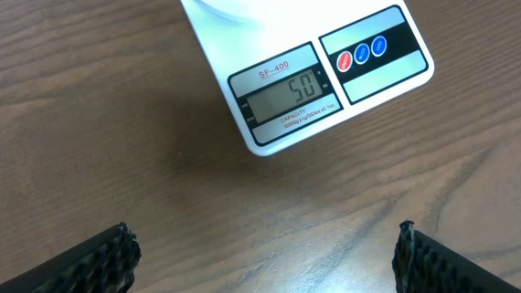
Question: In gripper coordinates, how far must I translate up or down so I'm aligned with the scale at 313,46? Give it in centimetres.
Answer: 4.0 centimetres up

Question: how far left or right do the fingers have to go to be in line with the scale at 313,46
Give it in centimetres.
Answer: 3.3 centimetres right

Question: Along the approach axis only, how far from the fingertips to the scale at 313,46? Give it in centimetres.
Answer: 15.4 centimetres

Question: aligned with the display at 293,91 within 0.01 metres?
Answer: no

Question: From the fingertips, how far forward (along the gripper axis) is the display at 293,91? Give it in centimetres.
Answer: 13.6 centimetres

